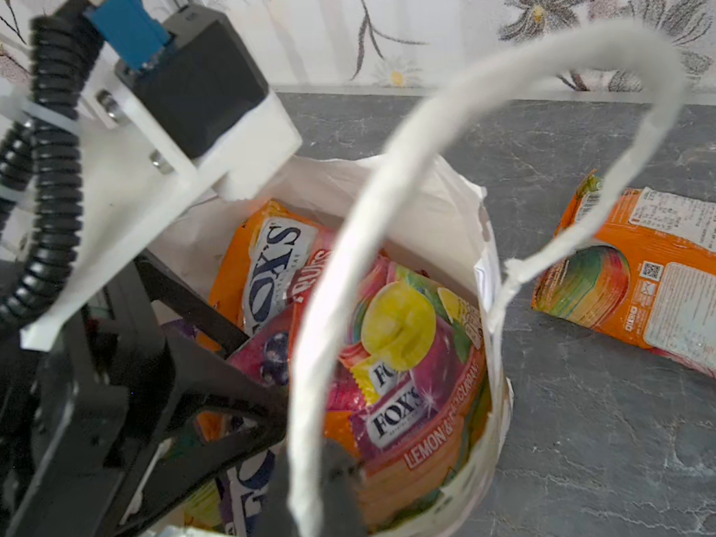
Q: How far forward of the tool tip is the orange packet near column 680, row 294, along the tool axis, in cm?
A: about 19.4 centimetres
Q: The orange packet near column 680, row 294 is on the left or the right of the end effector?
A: right
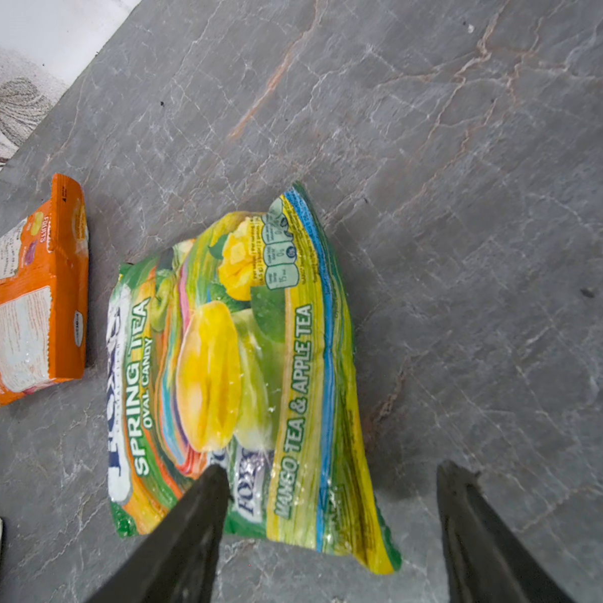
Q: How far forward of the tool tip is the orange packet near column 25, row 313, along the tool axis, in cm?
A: about 14.0 centimetres
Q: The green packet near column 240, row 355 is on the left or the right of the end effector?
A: left
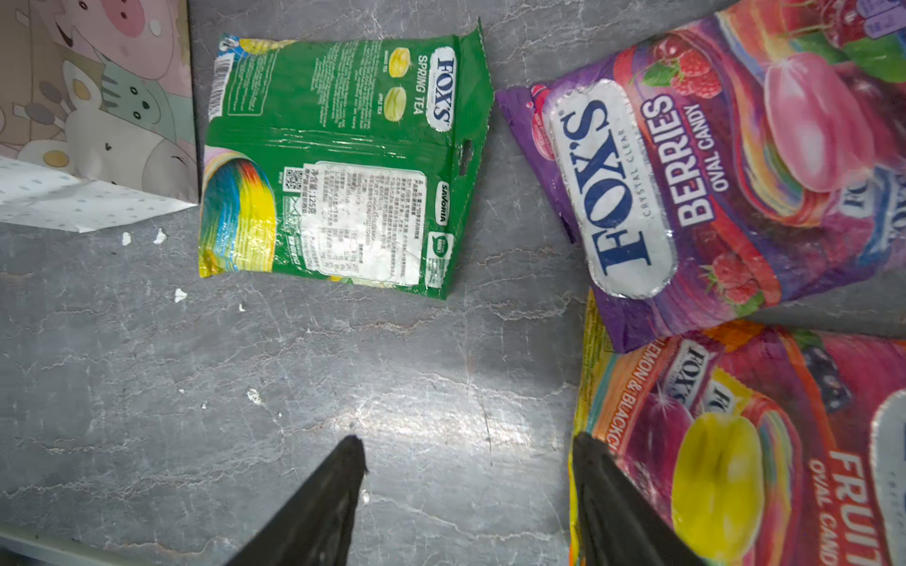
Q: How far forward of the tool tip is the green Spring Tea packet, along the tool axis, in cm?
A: about 11.2 centimetres
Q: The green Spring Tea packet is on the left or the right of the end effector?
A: left
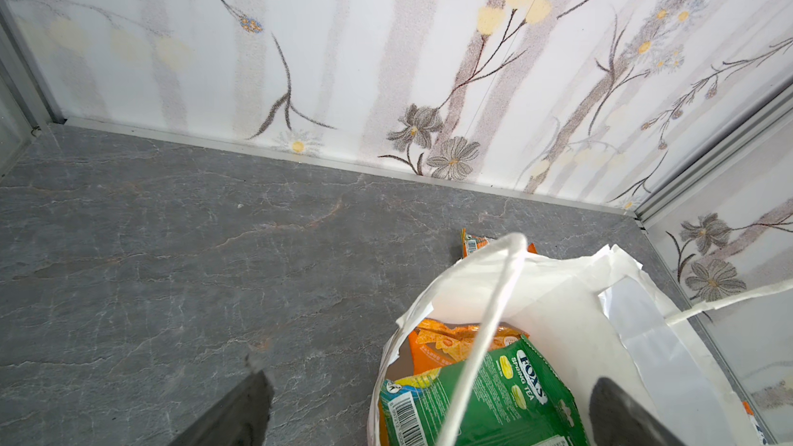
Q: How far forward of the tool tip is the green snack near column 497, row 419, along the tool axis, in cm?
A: about 8.3 centimetres
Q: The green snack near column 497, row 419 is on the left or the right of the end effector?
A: right
